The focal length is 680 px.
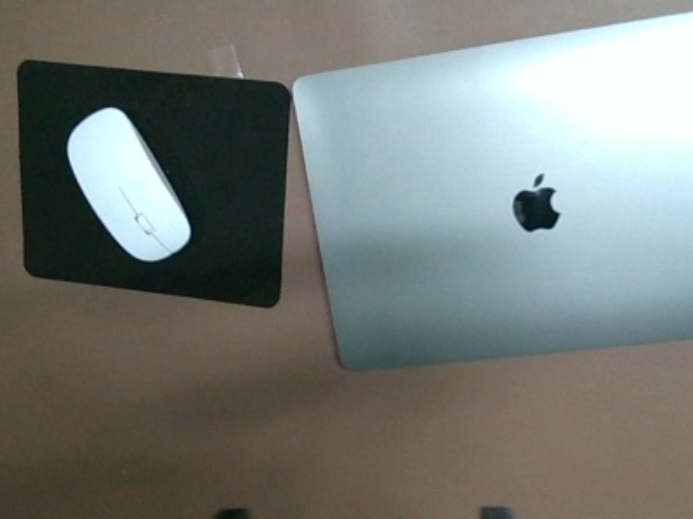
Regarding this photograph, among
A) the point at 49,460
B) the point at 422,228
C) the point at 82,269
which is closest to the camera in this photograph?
the point at 422,228

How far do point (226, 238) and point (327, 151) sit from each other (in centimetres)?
10.1

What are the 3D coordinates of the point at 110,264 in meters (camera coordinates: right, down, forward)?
(-0.178, 0.004, 0.529)

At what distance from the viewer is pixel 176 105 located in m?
0.49

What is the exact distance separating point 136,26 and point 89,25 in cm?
3.5

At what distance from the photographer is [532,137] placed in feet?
1.44

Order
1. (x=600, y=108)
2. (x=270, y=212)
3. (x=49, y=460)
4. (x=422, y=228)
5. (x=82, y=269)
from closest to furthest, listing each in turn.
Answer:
(x=600, y=108), (x=422, y=228), (x=270, y=212), (x=82, y=269), (x=49, y=460)

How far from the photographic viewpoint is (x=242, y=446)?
0.54 m

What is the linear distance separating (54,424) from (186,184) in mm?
236

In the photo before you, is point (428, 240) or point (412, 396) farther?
point (412, 396)

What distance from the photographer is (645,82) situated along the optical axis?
0.42m

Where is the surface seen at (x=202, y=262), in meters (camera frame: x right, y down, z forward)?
(-0.106, 0.003, 0.512)

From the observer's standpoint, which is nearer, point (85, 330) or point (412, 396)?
point (412, 396)

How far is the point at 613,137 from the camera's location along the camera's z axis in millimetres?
426

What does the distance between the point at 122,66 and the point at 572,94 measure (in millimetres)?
313

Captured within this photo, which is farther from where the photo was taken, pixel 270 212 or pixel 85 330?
pixel 85 330

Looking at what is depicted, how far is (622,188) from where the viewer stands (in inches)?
16.92

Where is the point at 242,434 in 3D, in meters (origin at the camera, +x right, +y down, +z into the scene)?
(-0.081, 0.138, 0.533)

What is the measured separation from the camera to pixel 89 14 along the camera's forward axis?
496 mm

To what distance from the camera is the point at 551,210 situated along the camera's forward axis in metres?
0.44

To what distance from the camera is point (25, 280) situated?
549mm

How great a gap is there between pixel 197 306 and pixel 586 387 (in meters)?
0.29

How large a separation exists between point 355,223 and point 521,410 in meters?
0.18
